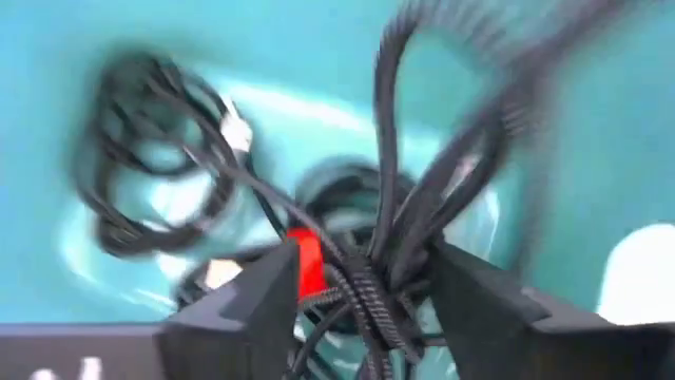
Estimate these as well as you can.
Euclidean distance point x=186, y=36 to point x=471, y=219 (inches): 8
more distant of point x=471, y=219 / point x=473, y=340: point x=471, y=219
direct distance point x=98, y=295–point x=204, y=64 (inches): 6
